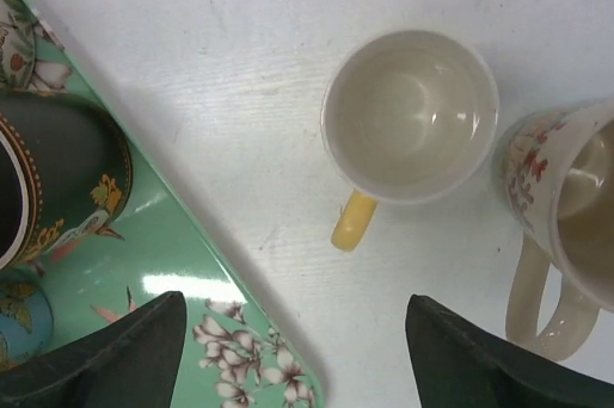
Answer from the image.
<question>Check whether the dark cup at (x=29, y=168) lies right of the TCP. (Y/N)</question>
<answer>N</answer>
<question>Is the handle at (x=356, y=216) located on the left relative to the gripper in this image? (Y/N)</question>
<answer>N</answer>
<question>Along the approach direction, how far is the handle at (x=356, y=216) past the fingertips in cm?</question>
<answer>8.3 cm</answer>
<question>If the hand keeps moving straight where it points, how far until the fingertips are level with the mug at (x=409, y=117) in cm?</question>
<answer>18.1 cm</answer>
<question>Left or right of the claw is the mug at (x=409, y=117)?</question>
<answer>right</answer>
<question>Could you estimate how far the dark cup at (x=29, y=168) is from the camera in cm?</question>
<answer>24.1 cm</answer>
